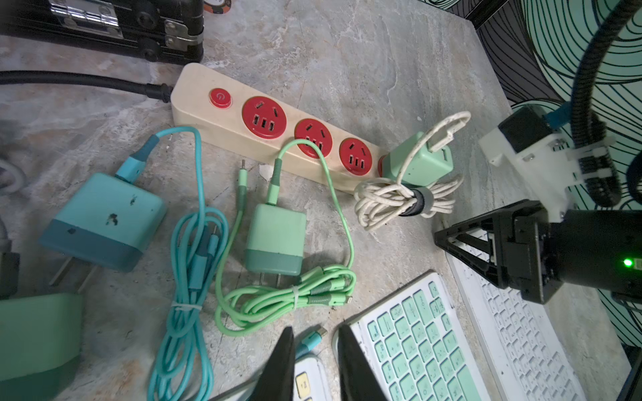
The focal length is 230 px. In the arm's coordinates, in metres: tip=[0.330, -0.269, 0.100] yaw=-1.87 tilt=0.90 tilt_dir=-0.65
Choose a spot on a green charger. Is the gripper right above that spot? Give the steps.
Green charger: pixel (420, 163)
Where the gripper would land: (274, 317)
Gap right in the image ≈ 0.099 m
Gap up in the image ≈ 0.108 m
Image right, in the arm's axes = (cos(yaw), sin(yaw)) = (cos(-1.87), sin(-1.87)) = (-0.295, -0.956)
Image up, in the arm's axes = (-sin(yaw), cos(yaw)) = (0.956, -0.295)
Move = gap right · image right + gap up · image up = 0.099 · (-0.295, -0.956) + 0.108 · (0.956, -0.295) = (0.074, -0.127) m
Goal = tip + move = (0.330, -0.269) + (0.074, -0.127) = (0.404, -0.396) m
Length of the move = √(0.074² + (-0.127)²) = 0.147 m
Lined up (within 0.02 m)? 0.147 ≥ 0.02, so no
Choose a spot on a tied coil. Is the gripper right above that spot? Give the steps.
Tied coil: pixel (403, 203)
Where the gripper would land: (274, 317)
Gap right in the image ≈ 0.085 m
Gap up in the image ≈ 0.077 m
Image right, in the arm's axes = (cos(yaw), sin(yaw)) = (cos(-1.87), sin(-1.87)) = (-0.295, -0.956)
Image up, in the arm's axes = (-sin(yaw), cos(yaw)) = (0.956, -0.295)
Move = gap right · image right + gap up · image up = 0.085 · (-0.295, -0.956) + 0.077 · (0.956, -0.295) = (0.049, -0.104) m
Goal = tip + move = (0.330, -0.269) + (0.049, -0.104) = (0.379, -0.373) m
Length of the move = √(0.049² + (-0.104)²) = 0.115 m
Lined up (within 0.02 m)? 0.115 ≥ 0.02, so no
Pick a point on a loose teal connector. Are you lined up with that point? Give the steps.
Loose teal connector: pixel (310, 344)
Where the gripper would land: (274, 317)
Gap right in the image ≈ 0.032 m
Gap up in the image ≈ -0.019 m
Image right, in the arm's axes = (cos(yaw), sin(yaw)) = (cos(-1.87), sin(-1.87)) = (-0.295, -0.956)
Image up, in the arm's axes = (-sin(yaw), cos(yaw)) = (0.956, -0.295)
Move = gap right · image right + gap up · image up = 0.032 · (-0.295, -0.956) + (-0.019) · (0.956, -0.295) = (-0.028, -0.025) m
Goal = tip + move = (0.330, -0.269) + (-0.028, -0.025) = (0.302, -0.294) m
Length of the move = √((-0.028)² + (-0.025)²) = 0.038 m
Lined up (within 0.02 m)? 0.038 ≥ 0.02, so no
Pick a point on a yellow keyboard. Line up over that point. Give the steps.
Yellow keyboard: pixel (306, 380)
Where the gripper would land: (274, 317)
Gap right in the image ≈ 0.031 m
Gap up in the image ≈ -0.042 m
Image right, in the arm's axes = (cos(yaw), sin(yaw)) = (cos(-1.87), sin(-1.87)) = (-0.295, -0.956)
Image up, in the arm's axes = (-sin(yaw), cos(yaw)) = (0.956, -0.295)
Move = gap right · image right + gap up · image up = 0.031 · (-0.295, -0.956) + (-0.042) · (0.956, -0.295) = (-0.049, -0.017) m
Goal = tip + move = (0.330, -0.269) + (-0.049, -0.017) = (0.281, -0.286) m
Length of the move = √((-0.049)² + (-0.017)²) = 0.052 m
Lined up before moving (within 0.02 m)? 0.052 ≥ 0.02, so no
